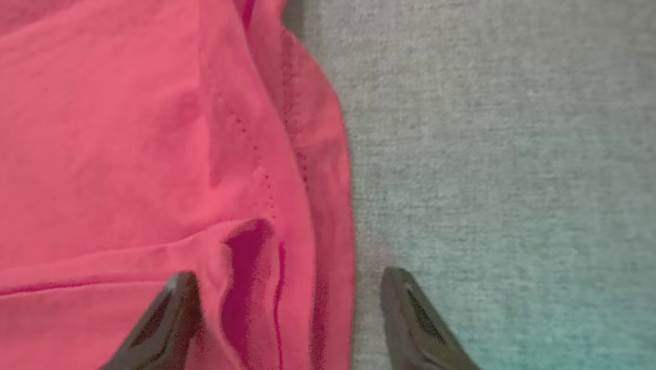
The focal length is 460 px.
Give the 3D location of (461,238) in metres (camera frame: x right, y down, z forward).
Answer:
(0.027, 0.011, 0.097)

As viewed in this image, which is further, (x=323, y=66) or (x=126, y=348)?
(x=323, y=66)

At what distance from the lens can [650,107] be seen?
0.106m

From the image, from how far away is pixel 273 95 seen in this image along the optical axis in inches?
4.65

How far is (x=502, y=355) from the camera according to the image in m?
0.085

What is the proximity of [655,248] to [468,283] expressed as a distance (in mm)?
35

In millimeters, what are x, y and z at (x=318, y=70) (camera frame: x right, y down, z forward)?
(-3, -29, 123)

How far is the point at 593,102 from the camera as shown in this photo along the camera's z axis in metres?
0.109

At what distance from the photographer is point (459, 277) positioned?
93 millimetres

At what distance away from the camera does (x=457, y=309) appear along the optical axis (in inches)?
3.55

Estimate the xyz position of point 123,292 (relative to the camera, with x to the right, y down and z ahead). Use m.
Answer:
(-0.048, 0.025, 0.101)

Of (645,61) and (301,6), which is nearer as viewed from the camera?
(645,61)

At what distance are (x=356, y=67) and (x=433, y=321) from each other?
2.75 inches

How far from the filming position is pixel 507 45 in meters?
0.121

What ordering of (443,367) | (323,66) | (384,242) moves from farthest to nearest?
1. (323,66)
2. (384,242)
3. (443,367)

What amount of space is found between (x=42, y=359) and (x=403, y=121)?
0.333 feet

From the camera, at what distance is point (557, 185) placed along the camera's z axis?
100mm

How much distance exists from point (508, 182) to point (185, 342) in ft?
0.246

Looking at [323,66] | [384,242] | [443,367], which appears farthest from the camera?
[323,66]

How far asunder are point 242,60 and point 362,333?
0.073 meters

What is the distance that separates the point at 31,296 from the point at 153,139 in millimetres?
50

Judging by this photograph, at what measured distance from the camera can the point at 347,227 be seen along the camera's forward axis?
102mm
